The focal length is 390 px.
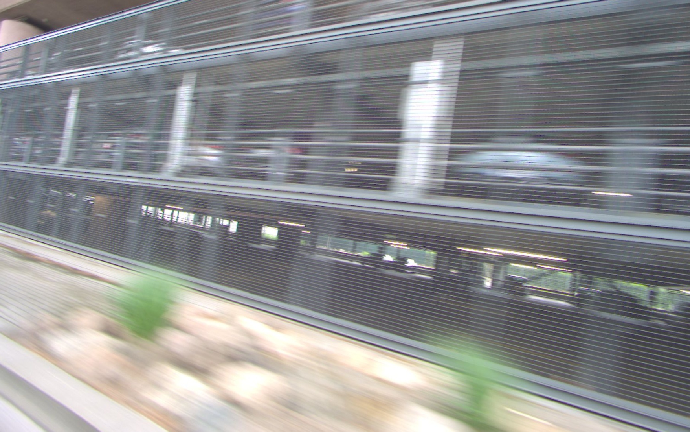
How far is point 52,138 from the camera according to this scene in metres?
10.9

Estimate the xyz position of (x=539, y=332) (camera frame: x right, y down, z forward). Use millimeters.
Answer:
(6032, 3461, 12006)

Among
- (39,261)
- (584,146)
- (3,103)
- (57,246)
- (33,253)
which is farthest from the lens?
(3,103)

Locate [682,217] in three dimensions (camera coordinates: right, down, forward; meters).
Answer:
(3.50, 0.02, 4.07)

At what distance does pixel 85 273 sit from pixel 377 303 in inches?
326

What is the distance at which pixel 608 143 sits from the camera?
4315 mm

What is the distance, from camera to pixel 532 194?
547cm

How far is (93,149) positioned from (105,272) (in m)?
3.73

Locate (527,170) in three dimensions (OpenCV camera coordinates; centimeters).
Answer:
(238, -57, 511)

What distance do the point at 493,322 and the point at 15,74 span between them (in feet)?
56.8

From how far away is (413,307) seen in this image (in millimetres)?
12866

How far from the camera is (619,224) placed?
4133 millimetres

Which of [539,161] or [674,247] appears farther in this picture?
[539,161]

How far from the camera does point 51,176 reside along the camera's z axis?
414 inches

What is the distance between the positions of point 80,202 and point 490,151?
970 centimetres

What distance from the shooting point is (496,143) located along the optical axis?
487 centimetres

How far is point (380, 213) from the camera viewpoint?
5.56 m

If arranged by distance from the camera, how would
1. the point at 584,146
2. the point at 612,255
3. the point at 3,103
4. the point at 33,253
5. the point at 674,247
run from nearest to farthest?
1. the point at 674,247
2. the point at 612,255
3. the point at 584,146
4. the point at 33,253
5. the point at 3,103

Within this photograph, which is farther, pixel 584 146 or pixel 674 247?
pixel 584 146

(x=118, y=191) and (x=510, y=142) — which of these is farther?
(x=118, y=191)

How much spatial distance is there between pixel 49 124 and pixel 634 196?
1365cm

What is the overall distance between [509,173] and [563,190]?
2.03ft

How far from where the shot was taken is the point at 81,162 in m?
9.79
